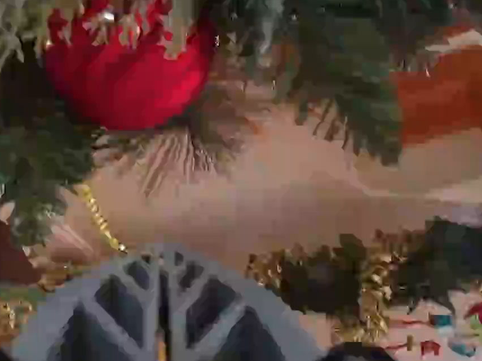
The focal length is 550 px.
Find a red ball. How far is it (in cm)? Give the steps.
Position in the image: (119, 86)
Endpoints: (44, 58), (210, 69)
Span in the image = √((210 - 44)² + (69 - 58)²) = 166 px
Real span ≈ 6.8 cm
Depth = focal length · real span / span in the image = 550 · 6.8 / 166 = 22.5 cm
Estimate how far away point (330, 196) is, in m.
1.052
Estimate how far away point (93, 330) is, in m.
0.082
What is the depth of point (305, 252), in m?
1.061
